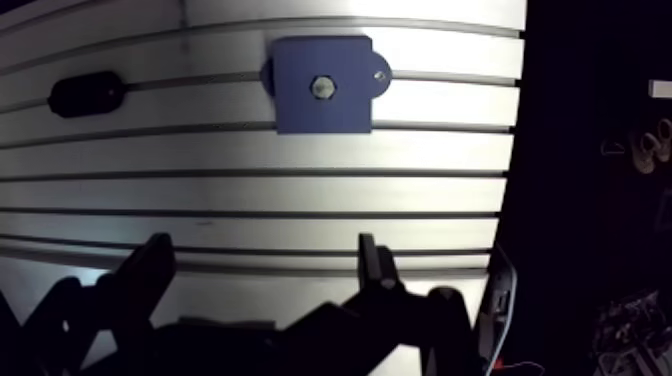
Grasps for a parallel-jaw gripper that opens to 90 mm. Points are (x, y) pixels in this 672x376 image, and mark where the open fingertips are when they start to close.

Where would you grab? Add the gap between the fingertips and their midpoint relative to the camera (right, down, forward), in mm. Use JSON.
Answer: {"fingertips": [[271, 80], [380, 80]], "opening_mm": 90, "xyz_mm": [-5, -97, 305]}

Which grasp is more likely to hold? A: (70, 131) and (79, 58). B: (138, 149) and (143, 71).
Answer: A

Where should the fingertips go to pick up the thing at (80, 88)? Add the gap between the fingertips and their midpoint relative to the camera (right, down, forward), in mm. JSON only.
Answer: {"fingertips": [[83, 66], [91, 123]], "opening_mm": 66, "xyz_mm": [-268, -113, 347]}

